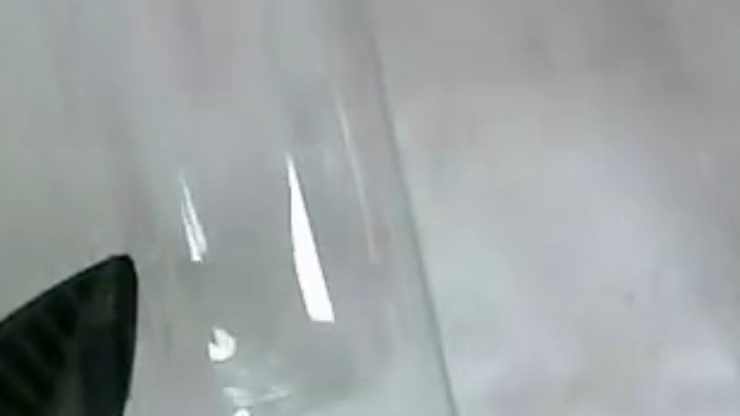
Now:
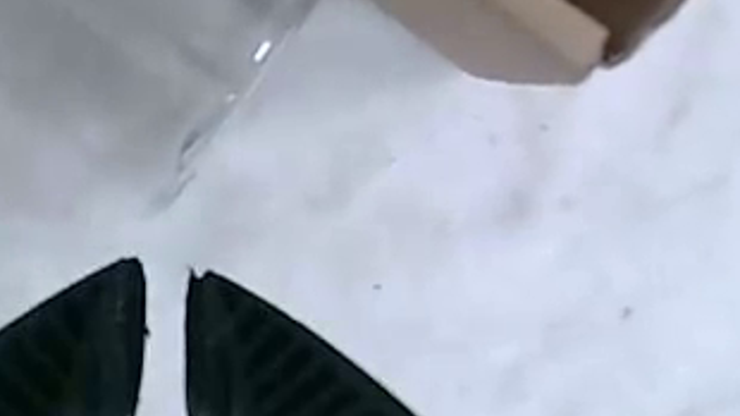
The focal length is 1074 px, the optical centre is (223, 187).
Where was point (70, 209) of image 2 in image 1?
[665, 411]
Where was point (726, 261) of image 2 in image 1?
out of view
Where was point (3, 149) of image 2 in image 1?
[625, 327]
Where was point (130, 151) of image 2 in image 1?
out of view
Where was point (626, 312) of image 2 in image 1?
out of view
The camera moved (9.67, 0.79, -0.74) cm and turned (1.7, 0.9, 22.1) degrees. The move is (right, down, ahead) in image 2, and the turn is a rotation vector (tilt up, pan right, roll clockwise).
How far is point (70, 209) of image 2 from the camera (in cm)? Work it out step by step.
Match in image 1: (665, 411)
Lens distortion: small
Without the rotation = (665, 411) rotated by (-1.7, -0.9, -22.1) degrees = (705, 262)
Disparity in x = 705 − 70 = 635 px
Pixels from centre = 705 − 223 = 482 px
Depth = (focal length × move right − pixels from centre × move ahead) / disparity = (1074 × 9.67 − 482 × (-0.74)) / 635 = (10385.58 − (-356.68)) / 635 = 10742.26 / 635 = 16.9 cm
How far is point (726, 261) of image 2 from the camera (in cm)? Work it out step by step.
Match in image 1: out of view, so can't triangulate
Estimated depth ≈ 17.2 cm
